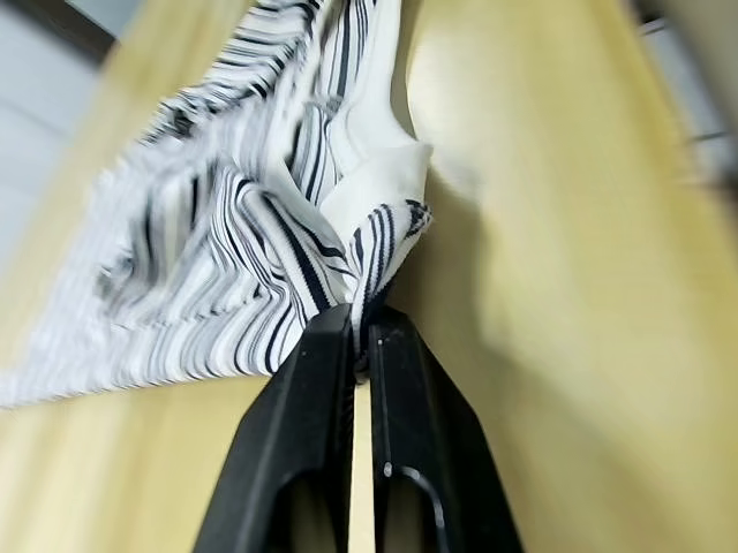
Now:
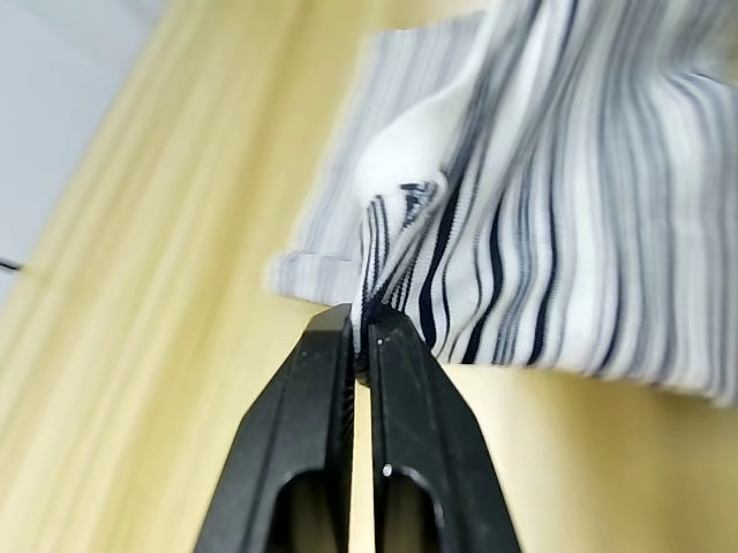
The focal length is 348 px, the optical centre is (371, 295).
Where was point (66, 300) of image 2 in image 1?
out of view
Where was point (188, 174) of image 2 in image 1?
[19, 311]
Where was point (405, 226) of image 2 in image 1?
moved
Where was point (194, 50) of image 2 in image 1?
[54, 188]
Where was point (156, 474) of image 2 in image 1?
out of view
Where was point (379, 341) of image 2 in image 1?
on the gripper
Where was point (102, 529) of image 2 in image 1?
out of view
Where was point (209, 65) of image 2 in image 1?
[57, 200]
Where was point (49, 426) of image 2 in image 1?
out of view
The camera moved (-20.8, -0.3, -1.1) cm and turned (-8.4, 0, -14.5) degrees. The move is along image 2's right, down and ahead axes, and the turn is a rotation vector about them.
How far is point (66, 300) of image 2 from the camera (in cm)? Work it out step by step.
Match in image 1: out of view, so can't triangulate
Depth by eye ≈ 49.8 cm
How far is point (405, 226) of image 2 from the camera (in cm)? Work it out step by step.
Match in image 1: it moved, so can't triangulate
Depth by eye ≈ 9.1 cm
